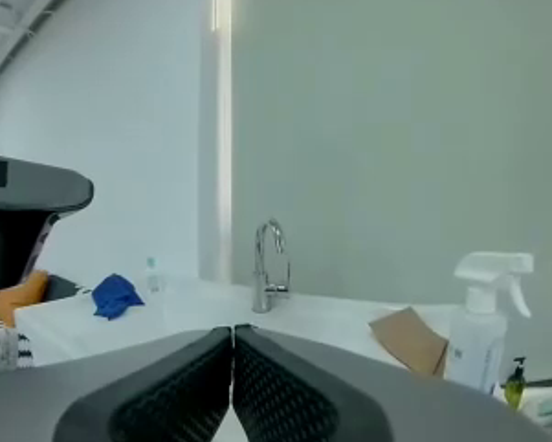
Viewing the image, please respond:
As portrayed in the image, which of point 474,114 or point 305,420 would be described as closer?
point 305,420

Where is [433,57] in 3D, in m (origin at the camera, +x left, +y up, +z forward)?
(-0.513, 0.496, 0.733)

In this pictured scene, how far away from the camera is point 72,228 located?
1246 millimetres

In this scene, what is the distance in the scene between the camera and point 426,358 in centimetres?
47.4

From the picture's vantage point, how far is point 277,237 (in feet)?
2.04

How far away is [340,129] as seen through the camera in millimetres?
866

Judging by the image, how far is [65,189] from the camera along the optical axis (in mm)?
157

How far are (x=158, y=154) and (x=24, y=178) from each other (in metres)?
0.90

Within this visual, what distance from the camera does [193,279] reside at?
2.980 ft

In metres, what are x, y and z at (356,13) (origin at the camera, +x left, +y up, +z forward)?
(-0.306, 0.714, 0.804)

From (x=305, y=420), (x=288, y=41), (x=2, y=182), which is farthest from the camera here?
(x=288, y=41)

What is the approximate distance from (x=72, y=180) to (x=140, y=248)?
37.44 inches

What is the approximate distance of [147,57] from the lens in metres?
0.98

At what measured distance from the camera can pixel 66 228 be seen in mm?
1272

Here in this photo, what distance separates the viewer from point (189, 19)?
2.910ft

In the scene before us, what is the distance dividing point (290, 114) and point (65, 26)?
6.218 ft

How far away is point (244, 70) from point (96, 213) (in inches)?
37.46

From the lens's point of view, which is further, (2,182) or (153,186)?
(153,186)

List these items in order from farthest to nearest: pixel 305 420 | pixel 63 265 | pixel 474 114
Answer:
pixel 63 265 → pixel 474 114 → pixel 305 420

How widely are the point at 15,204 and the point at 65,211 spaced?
3.5 cm

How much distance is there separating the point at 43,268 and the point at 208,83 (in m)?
1.62

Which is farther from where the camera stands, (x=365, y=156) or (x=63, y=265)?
(x=63, y=265)

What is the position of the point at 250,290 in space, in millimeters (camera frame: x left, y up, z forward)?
(74, -210, 815)
